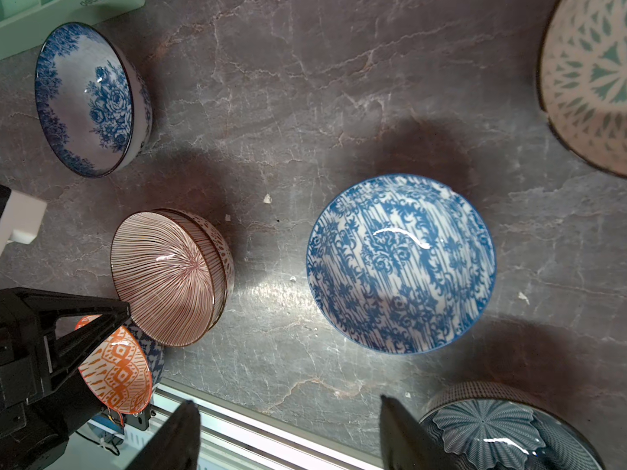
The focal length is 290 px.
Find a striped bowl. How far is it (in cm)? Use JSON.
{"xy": [167, 264], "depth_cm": 29.5}
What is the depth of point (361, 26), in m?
0.218
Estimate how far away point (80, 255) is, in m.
0.387
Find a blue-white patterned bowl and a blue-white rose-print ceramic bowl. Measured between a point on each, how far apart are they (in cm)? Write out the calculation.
Blue-white patterned bowl: pixel (401, 251), depth ~ 23.7 cm
Blue-white rose-print ceramic bowl: pixel (92, 92), depth ~ 29.6 cm
Gap in the image plane ~ 32.6 cm
Depth gap = 29.6 - 23.7 = 5.9 cm
Distance = sqrt(gap in the image plane**2 + depth gap**2) = sqrt(32.6**2 + 5.9**2) = 33.1 cm
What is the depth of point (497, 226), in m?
0.217
